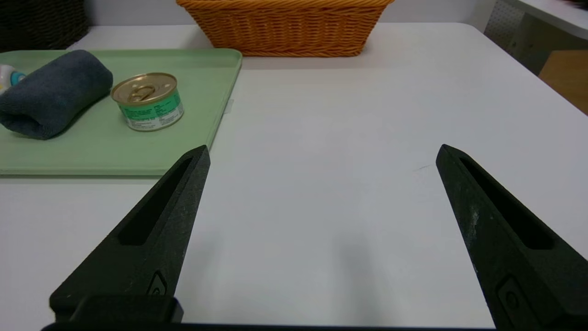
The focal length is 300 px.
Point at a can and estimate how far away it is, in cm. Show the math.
Pixel: (147, 101)
Opposite edges: (120, 109), (179, 95)
Size in pixels = √((179 − 120)² + (109 − 95)²) = 61 px
Real size ≈ 5.8 cm
Depth = focal length × real size / size in pixels = 300 × 5.8 / 61 = 28.5 cm
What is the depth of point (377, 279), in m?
0.191
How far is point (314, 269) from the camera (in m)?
0.197
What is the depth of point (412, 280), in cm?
19.0
